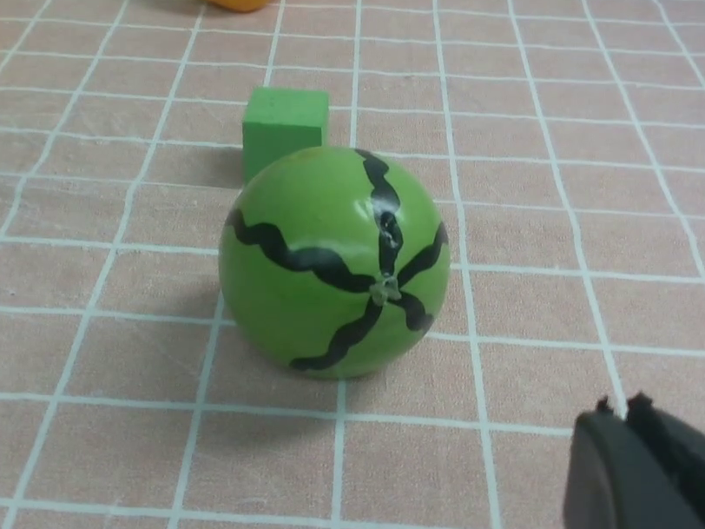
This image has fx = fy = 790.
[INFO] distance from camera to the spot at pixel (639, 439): 0.101 m.
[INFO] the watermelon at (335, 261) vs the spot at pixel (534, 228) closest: The watermelon at (335, 261).
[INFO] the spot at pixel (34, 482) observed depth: 0.242 m.
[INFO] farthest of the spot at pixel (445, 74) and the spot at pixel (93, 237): The spot at pixel (445, 74).
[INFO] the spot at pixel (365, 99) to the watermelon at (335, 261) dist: 0.219 m.
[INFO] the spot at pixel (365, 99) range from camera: 0.428 m.
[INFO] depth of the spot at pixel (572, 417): 0.274 m.
